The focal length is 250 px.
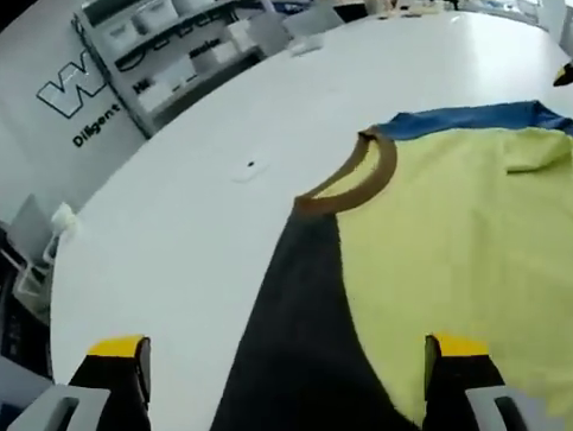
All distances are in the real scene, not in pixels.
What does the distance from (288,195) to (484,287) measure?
0.212 metres

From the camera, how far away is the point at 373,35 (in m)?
0.732

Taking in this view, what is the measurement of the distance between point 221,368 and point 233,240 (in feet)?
0.432

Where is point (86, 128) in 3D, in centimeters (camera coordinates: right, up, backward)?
(-180.6, 81.0, -164.6)

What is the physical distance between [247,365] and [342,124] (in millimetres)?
317

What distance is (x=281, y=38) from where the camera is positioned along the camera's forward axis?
5.521ft

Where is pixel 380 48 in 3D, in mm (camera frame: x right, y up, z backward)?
(268, 483, -572)

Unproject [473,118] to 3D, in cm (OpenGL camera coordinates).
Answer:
(24.0, 12.8, -24.0)

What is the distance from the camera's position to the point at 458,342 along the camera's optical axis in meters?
0.077

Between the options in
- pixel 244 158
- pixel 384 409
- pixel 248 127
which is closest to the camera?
pixel 384 409

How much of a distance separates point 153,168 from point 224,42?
210.2 cm

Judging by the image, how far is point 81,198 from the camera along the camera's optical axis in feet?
5.765

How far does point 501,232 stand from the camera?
0.494 ft

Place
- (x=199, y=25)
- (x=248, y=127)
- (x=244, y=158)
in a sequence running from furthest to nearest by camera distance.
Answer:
(x=199, y=25)
(x=248, y=127)
(x=244, y=158)

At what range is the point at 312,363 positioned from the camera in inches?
5.78

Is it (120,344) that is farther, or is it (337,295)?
(337,295)

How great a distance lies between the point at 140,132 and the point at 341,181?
7.949ft

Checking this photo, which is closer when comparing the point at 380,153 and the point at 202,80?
the point at 380,153

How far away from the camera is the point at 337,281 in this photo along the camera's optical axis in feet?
0.596

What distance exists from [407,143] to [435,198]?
90mm

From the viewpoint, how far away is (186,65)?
1835 mm

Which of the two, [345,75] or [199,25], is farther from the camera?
[199,25]

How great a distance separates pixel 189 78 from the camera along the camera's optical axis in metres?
1.884
